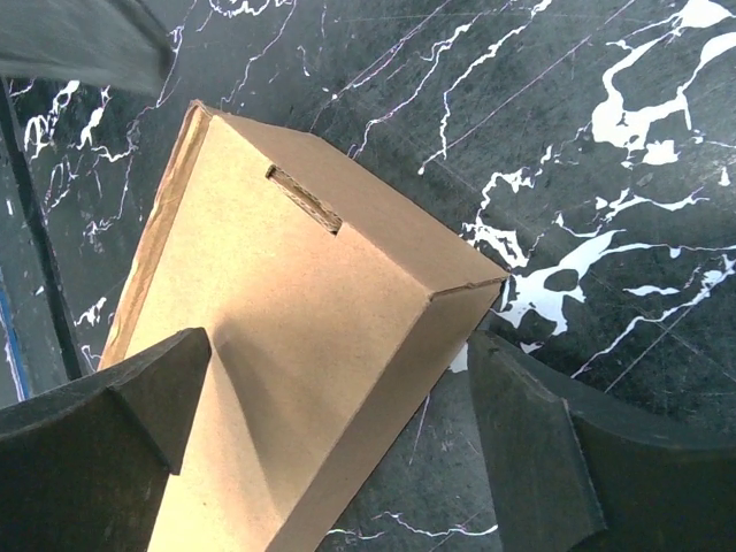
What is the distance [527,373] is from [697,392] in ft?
0.19

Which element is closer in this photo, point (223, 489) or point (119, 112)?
point (223, 489)

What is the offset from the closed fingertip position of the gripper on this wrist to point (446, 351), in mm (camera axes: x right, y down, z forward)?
(34, 4, 3)

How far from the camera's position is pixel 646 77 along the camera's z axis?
0.13m

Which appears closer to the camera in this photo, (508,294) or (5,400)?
(508,294)

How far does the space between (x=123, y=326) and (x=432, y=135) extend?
13.0 centimetres

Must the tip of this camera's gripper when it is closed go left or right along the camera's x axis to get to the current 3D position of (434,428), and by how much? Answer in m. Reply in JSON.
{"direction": "right", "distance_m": 0.033}

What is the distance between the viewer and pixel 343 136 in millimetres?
187

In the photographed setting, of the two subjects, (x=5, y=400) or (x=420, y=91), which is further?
(x=5, y=400)

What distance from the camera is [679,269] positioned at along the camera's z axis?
129 millimetres

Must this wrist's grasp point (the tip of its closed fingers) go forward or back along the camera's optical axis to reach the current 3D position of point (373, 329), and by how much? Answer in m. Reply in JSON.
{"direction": "back", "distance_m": 0.029}

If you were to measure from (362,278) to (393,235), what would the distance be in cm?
1.9

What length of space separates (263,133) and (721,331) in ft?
0.45

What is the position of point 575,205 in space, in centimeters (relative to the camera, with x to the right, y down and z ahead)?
(5.9, -2.0, 14.2)

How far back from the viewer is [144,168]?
0.854 ft

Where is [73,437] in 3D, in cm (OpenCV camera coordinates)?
(-4.7, 2.6, 7.8)

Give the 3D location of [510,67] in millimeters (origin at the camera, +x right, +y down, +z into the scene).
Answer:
(43, -63, 151)

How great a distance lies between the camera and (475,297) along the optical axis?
137mm

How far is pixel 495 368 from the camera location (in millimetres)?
120

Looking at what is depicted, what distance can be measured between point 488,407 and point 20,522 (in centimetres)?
9.8

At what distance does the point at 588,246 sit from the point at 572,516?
83 millimetres

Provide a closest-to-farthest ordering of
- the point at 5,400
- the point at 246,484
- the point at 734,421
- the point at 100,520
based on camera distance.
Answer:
the point at 100,520 → the point at 734,421 → the point at 246,484 → the point at 5,400

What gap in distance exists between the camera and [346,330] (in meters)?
0.12

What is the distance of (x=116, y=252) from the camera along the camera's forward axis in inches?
11.05

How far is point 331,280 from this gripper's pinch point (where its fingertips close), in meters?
0.03

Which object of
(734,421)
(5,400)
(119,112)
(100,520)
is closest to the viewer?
(100,520)

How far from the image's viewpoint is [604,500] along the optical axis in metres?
0.07
